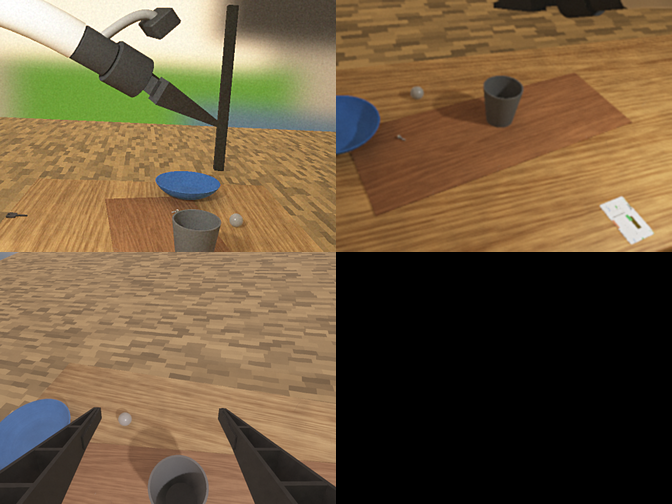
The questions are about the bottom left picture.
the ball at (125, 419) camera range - 42.9 centimetres.
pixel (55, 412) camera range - 47.3 centimetres.
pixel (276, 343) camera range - 151.0 centimetres.
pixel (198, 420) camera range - 43.9 centimetres.
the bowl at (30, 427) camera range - 46.3 centimetres.
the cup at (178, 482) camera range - 35.1 centimetres.
